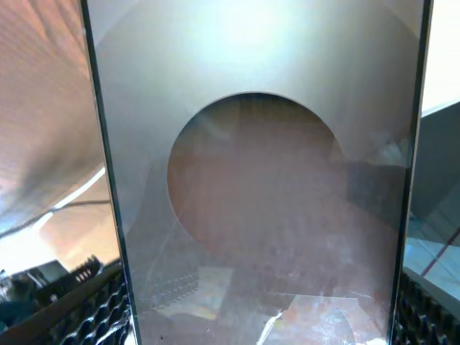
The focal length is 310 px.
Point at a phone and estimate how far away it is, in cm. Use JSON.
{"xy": [257, 91], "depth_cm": 7.8}
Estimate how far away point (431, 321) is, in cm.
7.1
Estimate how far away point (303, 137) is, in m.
0.08
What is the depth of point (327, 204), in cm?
8.6
